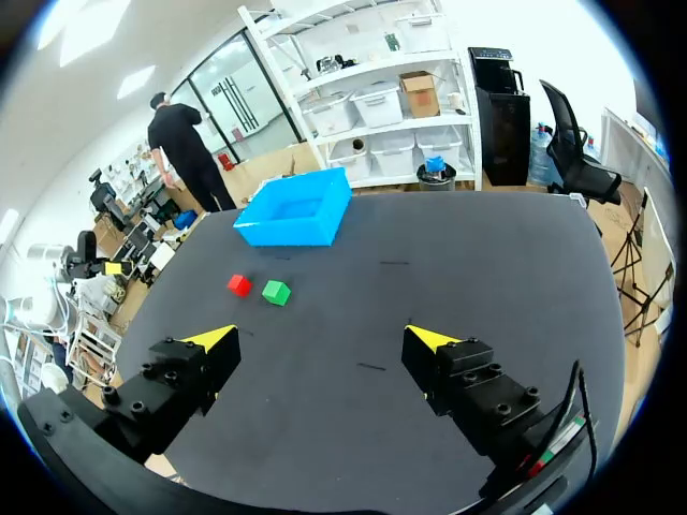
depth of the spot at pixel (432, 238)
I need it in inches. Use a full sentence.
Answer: From the viewpoint of this photo, the spot at pixel (432, 238) is 13.5 in away.
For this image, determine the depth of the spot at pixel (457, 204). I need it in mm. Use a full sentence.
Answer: In this image, the depth of the spot at pixel (457, 204) is roughly 368 mm.
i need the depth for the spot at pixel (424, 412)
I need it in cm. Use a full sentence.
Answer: Measured from the camera, the spot at pixel (424, 412) is 18.5 cm away.
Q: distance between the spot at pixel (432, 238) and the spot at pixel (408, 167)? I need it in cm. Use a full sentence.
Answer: The estimated distance from the spot at pixel (408, 167) to the spot at pixel (432, 238) is 125.6 cm.
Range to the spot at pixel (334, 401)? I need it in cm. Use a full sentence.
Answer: Looking through the camera, the spot at pixel (334, 401) is about 23.1 cm away.
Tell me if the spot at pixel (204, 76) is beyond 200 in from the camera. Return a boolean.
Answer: false
